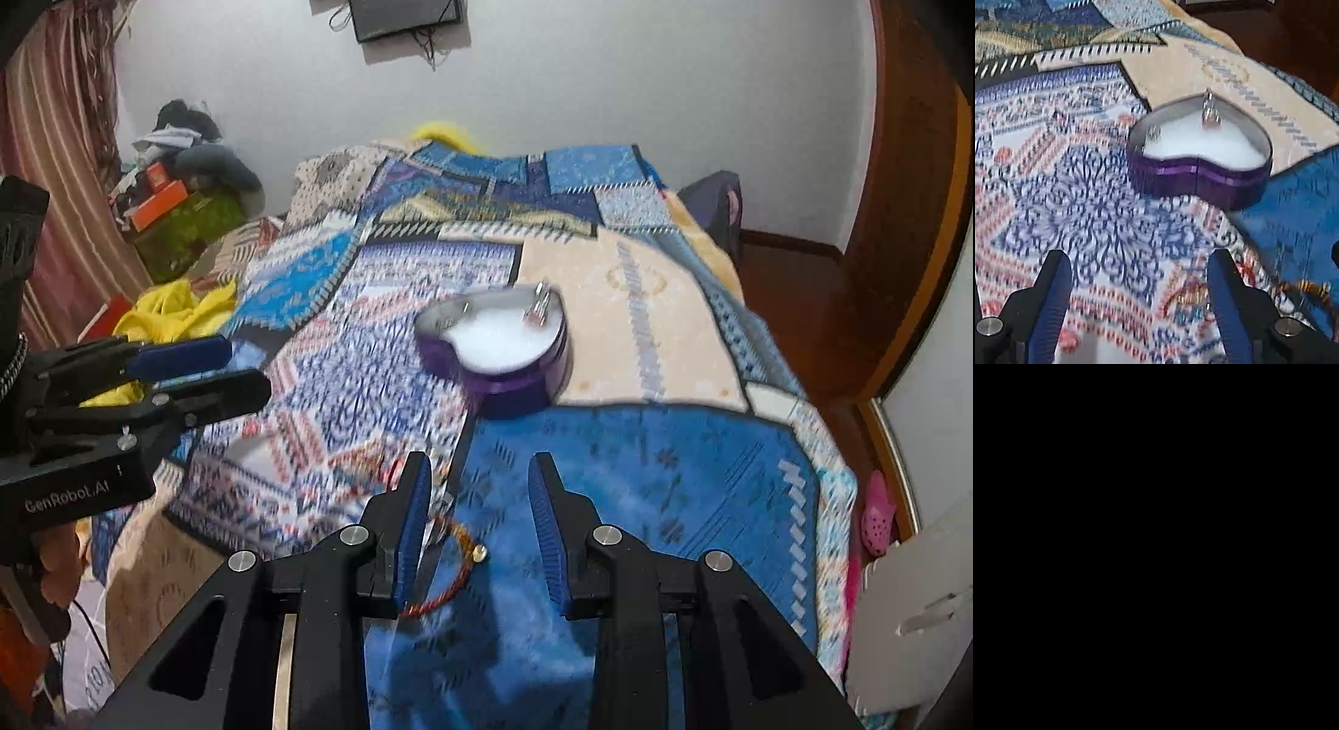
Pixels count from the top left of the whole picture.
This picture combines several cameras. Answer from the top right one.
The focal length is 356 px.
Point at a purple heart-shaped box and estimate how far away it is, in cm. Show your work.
Position in the image: (1200, 164)
Edge pixels: (1129, 133), (1272, 162)
Size in the image = √((1272 − 1129)² + (162 − 133)²) = 146 px
Physical size ≈ 10.2 cm
Distance = focal length × physical size / size in the image = 356 × 10.2 / 146 = 24.9 cm
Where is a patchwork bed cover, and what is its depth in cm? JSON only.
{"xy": [1023, 143], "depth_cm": 27.6}
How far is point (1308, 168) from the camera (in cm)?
26.3
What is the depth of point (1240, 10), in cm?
205.8
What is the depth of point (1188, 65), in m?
0.377
